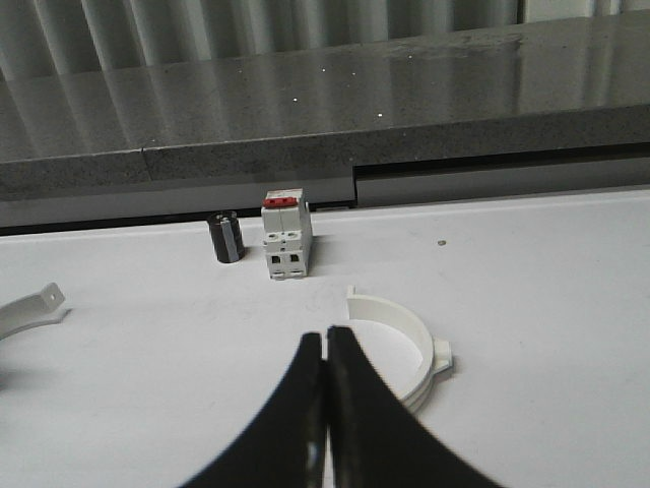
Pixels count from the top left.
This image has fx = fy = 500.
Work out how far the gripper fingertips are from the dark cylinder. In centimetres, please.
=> 38.4 cm.
